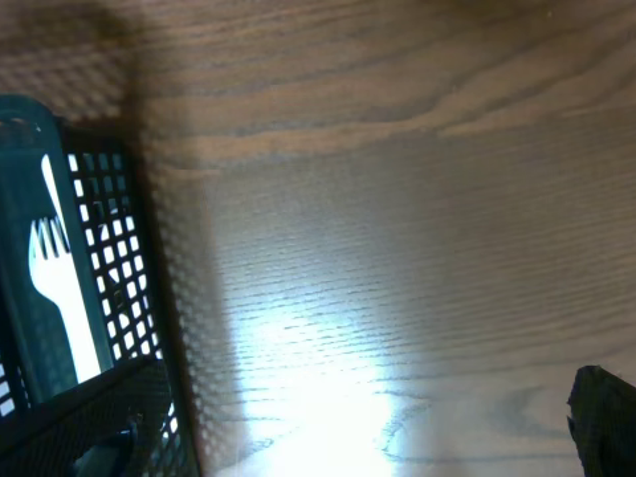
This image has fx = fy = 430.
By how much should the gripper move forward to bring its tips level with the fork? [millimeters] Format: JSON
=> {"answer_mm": 167}
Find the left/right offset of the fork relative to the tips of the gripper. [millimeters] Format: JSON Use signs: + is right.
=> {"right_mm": -201}
